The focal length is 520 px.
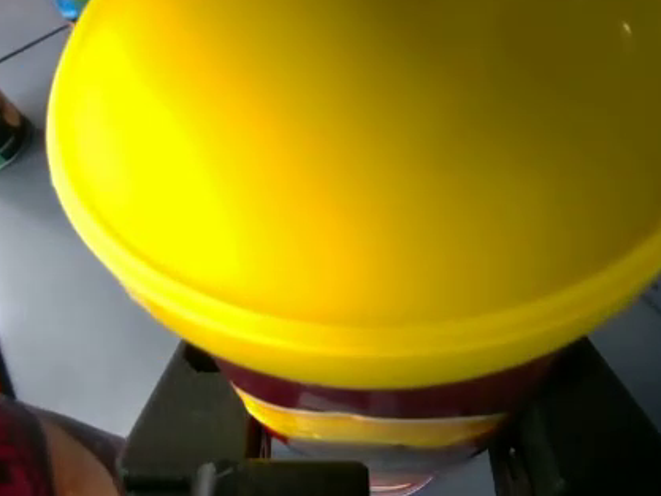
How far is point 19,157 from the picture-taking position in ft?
1.193

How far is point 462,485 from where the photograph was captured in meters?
0.222

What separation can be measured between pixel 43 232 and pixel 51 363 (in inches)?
3.62

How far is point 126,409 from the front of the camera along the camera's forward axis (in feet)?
0.855

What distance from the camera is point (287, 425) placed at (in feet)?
0.240

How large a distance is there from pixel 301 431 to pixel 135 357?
22.6 centimetres

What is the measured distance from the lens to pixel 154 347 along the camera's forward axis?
276 millimetres

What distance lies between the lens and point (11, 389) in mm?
275

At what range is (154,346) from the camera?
0.907 ft

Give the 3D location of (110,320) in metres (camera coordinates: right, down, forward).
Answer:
(-0.122, 0.040, 0.288)

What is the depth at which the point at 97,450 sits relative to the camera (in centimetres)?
17.9

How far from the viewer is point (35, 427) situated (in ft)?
0.517

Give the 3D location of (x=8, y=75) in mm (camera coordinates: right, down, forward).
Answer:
(-261, -140, 414)

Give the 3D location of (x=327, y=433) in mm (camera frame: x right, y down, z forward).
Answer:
(-1, 25, 71)
